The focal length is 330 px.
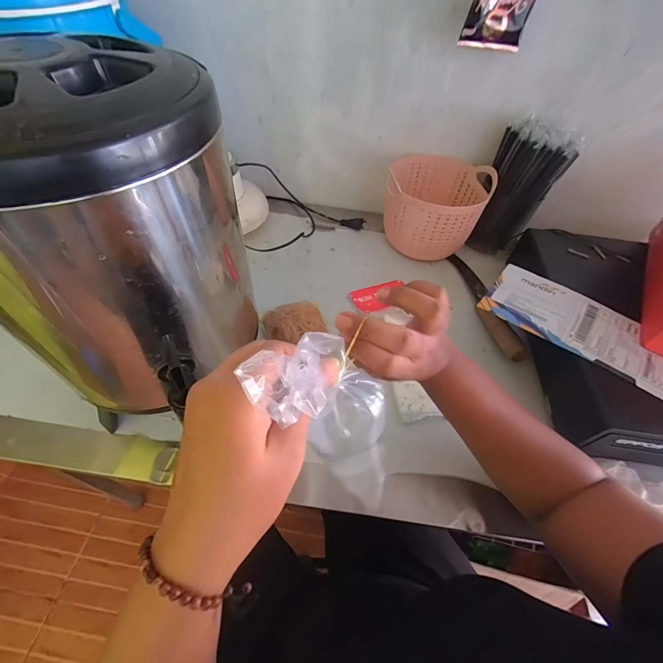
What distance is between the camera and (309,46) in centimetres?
51.9

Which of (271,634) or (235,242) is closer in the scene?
(235,242)

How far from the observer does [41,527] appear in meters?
0.925

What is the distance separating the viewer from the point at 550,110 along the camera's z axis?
1.733 feet

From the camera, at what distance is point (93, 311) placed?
0.264 m

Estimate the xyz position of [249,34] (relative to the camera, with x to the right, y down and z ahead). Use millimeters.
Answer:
(-132, -475, 520)

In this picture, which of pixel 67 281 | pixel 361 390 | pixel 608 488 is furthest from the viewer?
pixel 608 488

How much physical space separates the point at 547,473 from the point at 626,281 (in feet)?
1.256

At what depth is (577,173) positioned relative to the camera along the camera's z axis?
68.4cm

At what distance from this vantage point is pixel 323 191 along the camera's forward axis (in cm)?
71.1

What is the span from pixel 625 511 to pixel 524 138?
0.500 meters

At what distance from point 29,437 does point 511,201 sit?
0.766m

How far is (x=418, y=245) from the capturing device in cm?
58.2

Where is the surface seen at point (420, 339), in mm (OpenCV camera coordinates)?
(66, 6, 241)

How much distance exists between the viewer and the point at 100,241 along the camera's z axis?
0.744ft

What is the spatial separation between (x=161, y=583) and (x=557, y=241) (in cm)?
64.3

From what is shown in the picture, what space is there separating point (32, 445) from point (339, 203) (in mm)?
659

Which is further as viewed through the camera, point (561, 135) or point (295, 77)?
point (295, 77)

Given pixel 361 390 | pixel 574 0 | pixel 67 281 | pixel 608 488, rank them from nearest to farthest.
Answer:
pixel 361 390
pixel 67 281
pixel 608 488
pixel 574 0

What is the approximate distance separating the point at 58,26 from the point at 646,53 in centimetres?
75.9

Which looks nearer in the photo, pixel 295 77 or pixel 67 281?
pixel 67 281

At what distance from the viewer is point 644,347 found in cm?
40.4

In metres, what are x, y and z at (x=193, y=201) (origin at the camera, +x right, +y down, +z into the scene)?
(-0.110, -0.104, 0.261)
